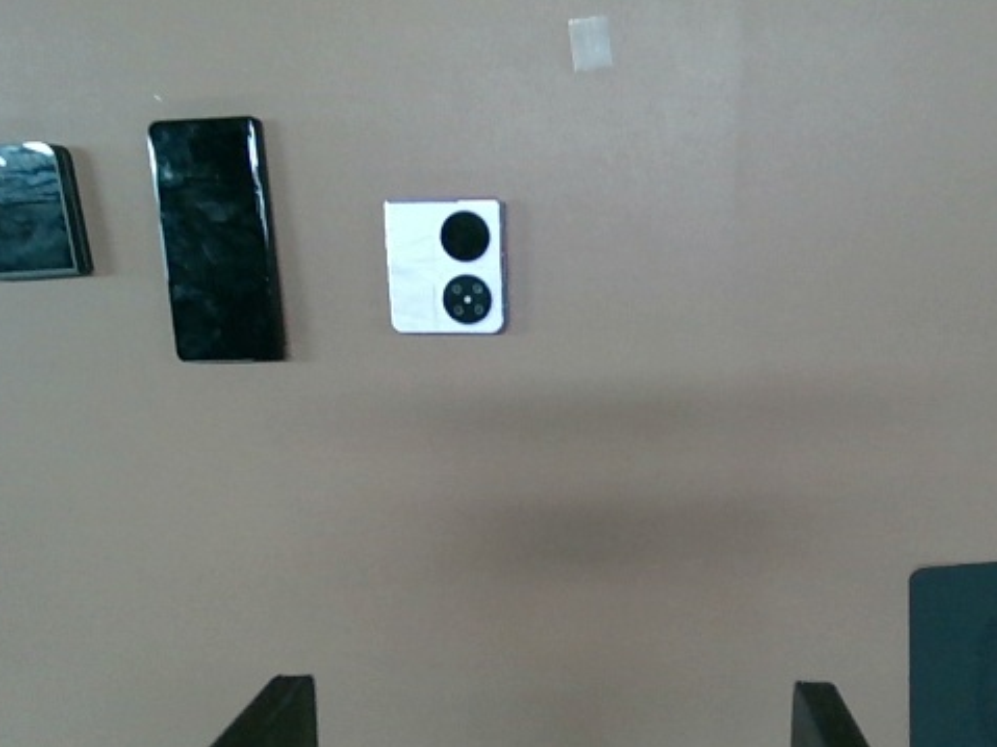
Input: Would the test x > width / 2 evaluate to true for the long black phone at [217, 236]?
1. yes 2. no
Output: 2. no
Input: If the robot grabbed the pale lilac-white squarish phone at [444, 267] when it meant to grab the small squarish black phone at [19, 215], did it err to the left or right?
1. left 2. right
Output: 2. right
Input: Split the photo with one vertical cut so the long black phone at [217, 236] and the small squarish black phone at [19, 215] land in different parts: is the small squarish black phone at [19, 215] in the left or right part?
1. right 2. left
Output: 2. left
